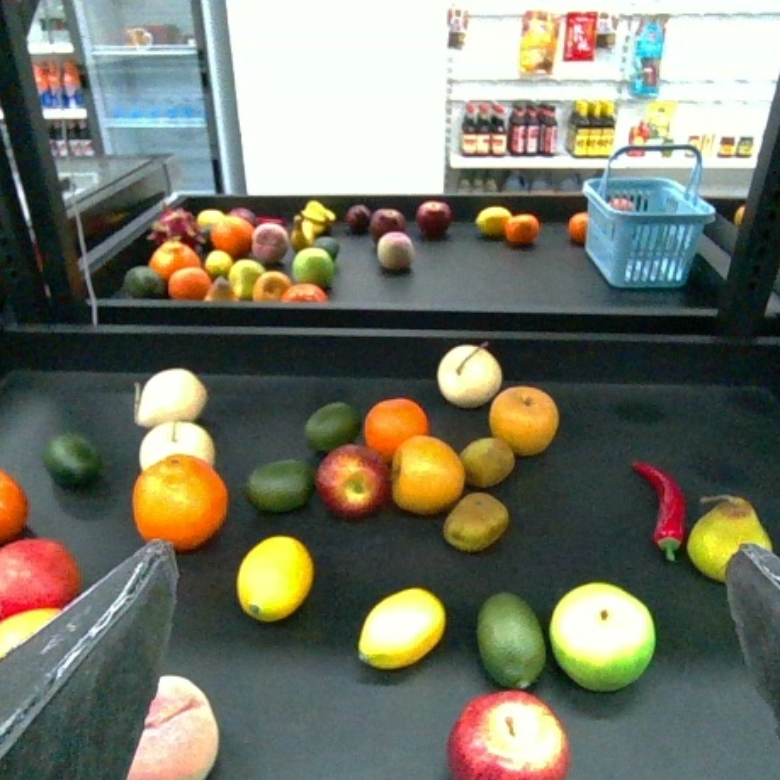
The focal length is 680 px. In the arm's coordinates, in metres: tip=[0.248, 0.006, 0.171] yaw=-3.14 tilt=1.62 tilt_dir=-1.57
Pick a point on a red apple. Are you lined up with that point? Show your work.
Red apple: at (507, 753)
Going straight down, the gripper lands: below the image
Offset right in the image ≈ 0.059 m
Offset up in the image ≈ 0.222 m
Image right, in the arm's axes = (cos(yaw), sin(yaw)) = (cos(-3.14), sin(-3.14)) = (-1.000, -0.002)
Image up, in the arm's axes = (-sin(yaw), cos(yaw)) = (0.002, -1.000)
Move = offset right * image right + offset up * image up = 0.059 * (-1.000, -0.002) + 0.222 * (0.002, -1.000) = (-0.059, -0.222) m
Goal = tip + move = (0.248, 0.006) + (-0.059, -0.222) = (0.189, -0.216) m
Distance to move = sqrt((-0.059)^2 + (-0.222)^2) = 0.230 m
Lined up (within 0.02 m)? 0.230 >= 0.02, so no
